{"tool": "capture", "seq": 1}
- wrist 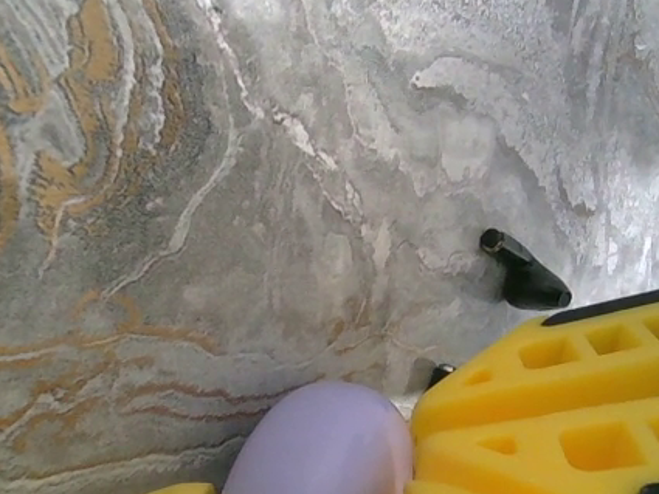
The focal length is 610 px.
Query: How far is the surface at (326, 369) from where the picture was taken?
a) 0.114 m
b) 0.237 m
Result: a)
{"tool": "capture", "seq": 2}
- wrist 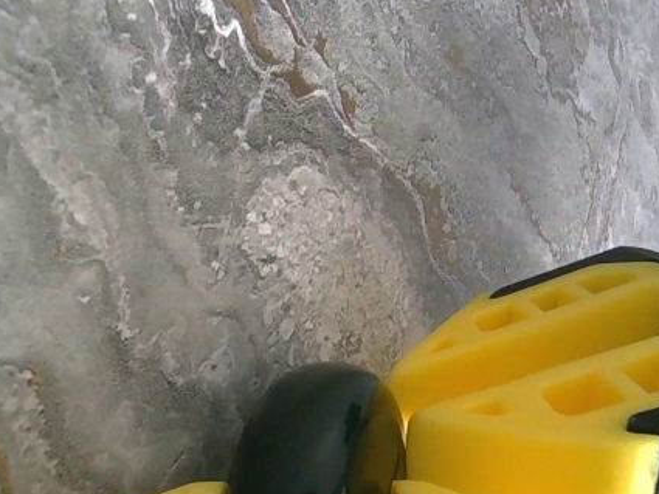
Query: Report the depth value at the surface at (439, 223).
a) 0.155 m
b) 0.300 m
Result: a)
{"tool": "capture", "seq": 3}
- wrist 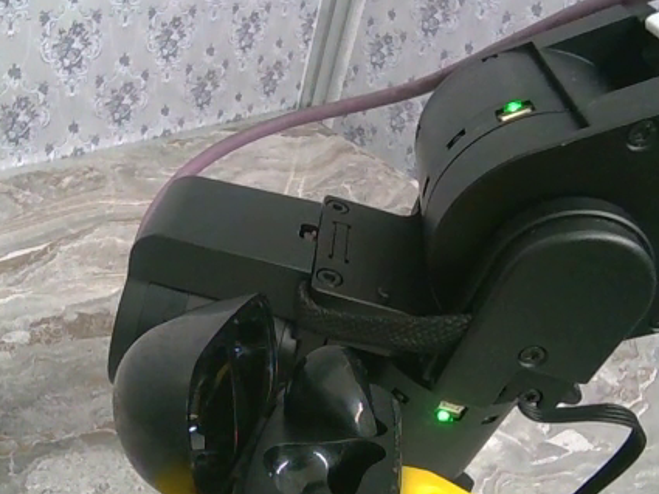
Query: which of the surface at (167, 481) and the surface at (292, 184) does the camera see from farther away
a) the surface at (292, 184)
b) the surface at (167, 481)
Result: a)
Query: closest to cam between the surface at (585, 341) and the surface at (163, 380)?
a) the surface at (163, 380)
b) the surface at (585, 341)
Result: a)
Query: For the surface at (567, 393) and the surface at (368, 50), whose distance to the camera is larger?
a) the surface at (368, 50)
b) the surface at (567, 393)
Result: a)
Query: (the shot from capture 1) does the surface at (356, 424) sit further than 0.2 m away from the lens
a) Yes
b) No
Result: b)
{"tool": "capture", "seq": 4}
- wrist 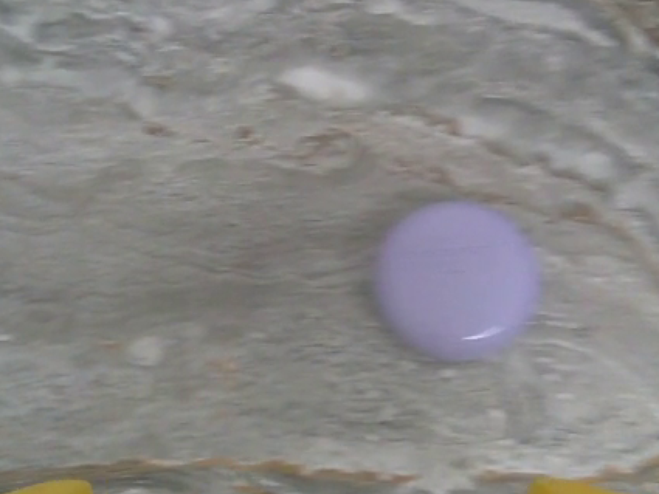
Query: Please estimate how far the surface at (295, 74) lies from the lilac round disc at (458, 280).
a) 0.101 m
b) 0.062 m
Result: a)
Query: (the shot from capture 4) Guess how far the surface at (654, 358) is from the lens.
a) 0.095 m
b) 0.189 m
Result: b)
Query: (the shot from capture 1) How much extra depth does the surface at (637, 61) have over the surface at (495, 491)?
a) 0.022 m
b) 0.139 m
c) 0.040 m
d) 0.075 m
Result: b)
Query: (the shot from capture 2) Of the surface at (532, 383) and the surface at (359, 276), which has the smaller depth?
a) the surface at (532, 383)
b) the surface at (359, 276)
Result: a)
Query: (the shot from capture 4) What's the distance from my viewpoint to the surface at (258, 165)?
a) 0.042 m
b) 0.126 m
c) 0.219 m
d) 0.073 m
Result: c)
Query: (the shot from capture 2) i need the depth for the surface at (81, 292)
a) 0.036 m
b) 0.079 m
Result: b)
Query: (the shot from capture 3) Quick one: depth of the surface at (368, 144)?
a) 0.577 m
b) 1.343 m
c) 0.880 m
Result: c)
